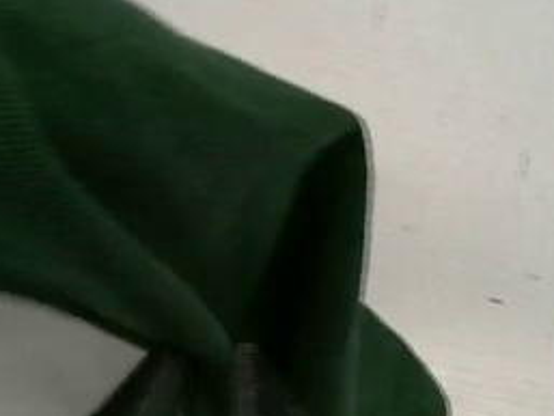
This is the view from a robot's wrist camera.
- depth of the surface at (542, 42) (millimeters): 434
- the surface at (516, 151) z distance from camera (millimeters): 414
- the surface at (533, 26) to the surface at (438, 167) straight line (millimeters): 93
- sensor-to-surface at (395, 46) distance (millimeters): 432
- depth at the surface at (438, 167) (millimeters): 410
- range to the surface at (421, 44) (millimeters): 432
